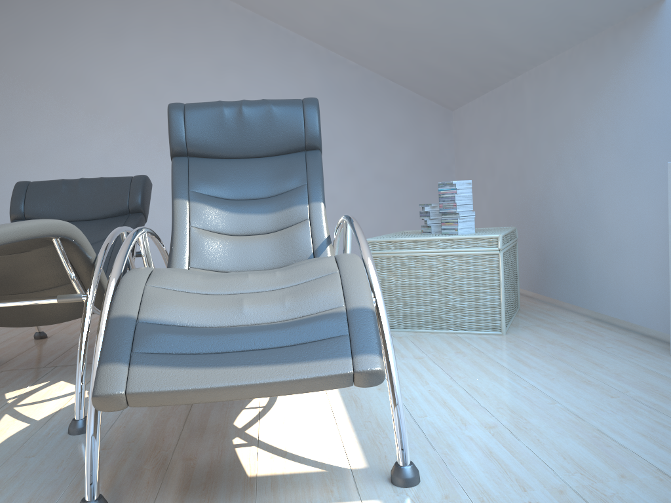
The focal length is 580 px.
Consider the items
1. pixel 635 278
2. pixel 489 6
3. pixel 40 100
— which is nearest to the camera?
pixel 635 278

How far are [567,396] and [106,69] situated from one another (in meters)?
4.54

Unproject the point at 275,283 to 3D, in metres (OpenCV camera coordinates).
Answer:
(-0.17, 0.09, 1.65)

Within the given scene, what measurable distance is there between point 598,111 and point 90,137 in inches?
157

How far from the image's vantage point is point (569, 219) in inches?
133

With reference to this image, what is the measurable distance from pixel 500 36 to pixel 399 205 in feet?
6.84

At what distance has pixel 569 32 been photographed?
3096 mm

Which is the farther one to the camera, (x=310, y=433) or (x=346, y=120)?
(x=346, y=120)

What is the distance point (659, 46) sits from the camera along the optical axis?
8.32ft

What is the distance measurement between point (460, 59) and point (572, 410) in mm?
2903

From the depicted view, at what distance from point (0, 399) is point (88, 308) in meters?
0.66

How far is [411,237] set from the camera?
10.4 feet

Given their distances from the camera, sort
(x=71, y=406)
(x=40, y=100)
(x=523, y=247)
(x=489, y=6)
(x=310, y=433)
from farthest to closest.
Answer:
(x=40, y=100) > (x=523, y=247) > (x=489, y=6) > (x=71, y=406) > (x=310, y=433)

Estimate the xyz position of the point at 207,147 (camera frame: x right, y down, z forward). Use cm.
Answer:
(-61, -50, 276)

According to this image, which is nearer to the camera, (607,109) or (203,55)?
(607,109)

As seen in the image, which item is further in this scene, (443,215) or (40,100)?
(40,100)

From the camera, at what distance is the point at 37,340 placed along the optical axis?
139 inches

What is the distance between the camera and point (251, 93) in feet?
16.8

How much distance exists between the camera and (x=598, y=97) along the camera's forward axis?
3.02 metres

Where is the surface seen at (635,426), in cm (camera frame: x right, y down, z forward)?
(89, 52, 172)

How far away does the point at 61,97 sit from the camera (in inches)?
194

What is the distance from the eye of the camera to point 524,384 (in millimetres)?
2162

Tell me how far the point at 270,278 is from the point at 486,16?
2.41 m
